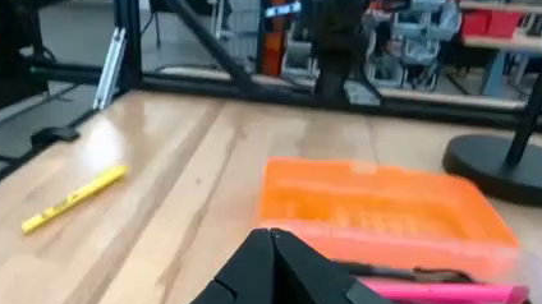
### Estimate the camera's range to the surface at 136,173.
46.9 centimetres

### Estimate the camera's range to the surface at 32,228.
35.3 centimetres

### Estimate the camera's range to the surface at 320,290.
7.2 centimetres

### Estimate the camera's range to the surface at 354,194.
45.8 centimetres

### Estimate the camera's range to the surface at 480,36.
199.0 centimetres

